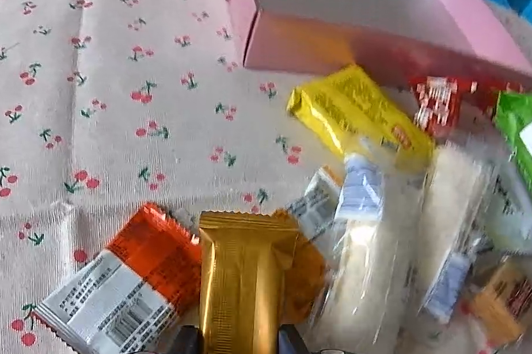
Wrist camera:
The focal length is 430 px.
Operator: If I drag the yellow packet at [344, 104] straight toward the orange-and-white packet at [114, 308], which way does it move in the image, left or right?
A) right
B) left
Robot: B
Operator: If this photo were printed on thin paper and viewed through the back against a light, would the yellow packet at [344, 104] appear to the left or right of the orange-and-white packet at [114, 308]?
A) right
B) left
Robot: B
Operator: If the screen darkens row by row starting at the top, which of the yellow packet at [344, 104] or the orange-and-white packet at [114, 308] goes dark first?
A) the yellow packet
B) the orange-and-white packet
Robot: A
